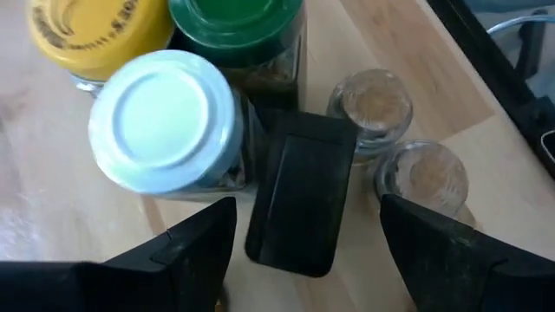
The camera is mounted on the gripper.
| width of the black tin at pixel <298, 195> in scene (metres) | 0.03 |
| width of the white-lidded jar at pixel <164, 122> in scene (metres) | 0.05 |
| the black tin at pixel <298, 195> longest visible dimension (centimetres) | 5 |
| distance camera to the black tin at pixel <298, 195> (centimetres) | 10 |
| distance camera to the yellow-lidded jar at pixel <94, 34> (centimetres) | 9 |
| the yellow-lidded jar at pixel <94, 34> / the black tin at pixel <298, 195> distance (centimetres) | 8 |
